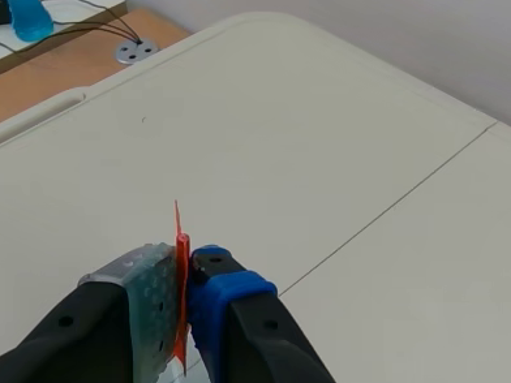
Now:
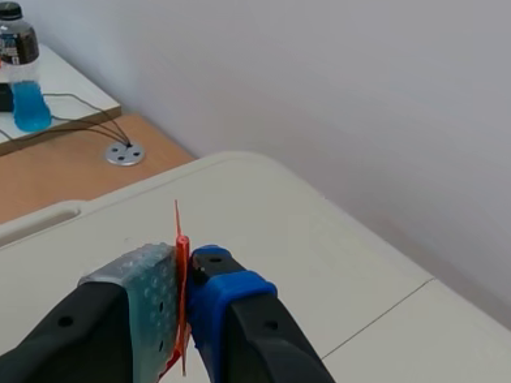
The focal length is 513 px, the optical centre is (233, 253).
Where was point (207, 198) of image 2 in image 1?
[226, 66]
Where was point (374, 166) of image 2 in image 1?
[416, 13]
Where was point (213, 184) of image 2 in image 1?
[230, 50]
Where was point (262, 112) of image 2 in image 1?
out of view
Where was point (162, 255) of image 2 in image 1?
on the gripper
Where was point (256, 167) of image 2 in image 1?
[277, 26]
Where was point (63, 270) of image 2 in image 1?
[72, 159]
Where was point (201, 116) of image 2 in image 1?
out of view
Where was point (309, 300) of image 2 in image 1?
[353, 160]
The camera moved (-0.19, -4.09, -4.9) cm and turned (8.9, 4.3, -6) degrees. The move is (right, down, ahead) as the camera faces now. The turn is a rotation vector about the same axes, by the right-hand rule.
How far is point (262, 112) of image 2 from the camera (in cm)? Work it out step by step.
In image 1: out of view, so can't triangulate
Estimated depth ~ 76.6 cm
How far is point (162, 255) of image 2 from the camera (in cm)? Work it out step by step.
In image 1: it moves with the camera, so can't triangulate
Estimated depth ~ 11.9 cm
